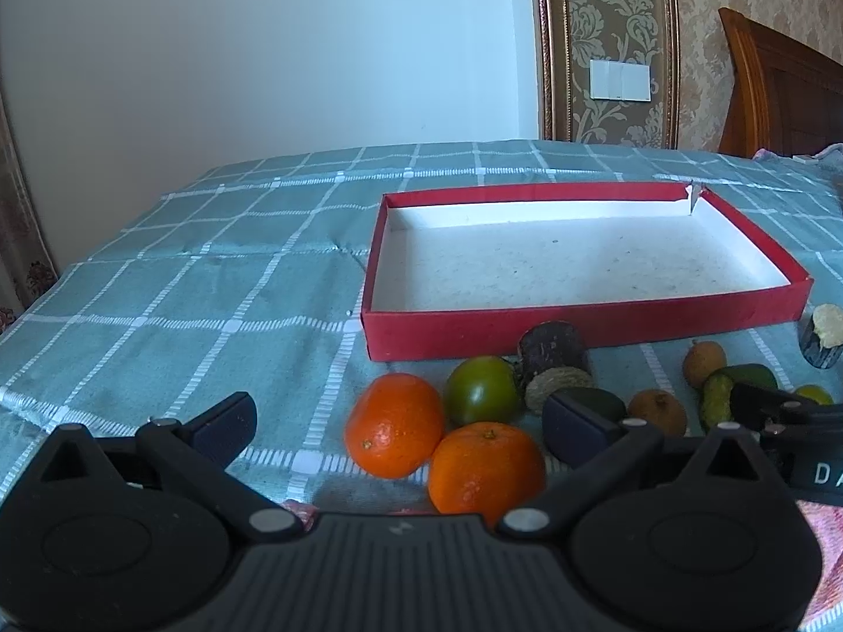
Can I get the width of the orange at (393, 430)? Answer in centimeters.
about 3.5 centimeters
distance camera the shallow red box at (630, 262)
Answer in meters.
about 0.302 meters
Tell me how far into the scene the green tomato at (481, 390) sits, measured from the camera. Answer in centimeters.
about 17.7 centimeters
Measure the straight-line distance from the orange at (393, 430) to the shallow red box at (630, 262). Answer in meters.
about 0.244 meters
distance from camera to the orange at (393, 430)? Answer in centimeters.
about 15.4 centimeters
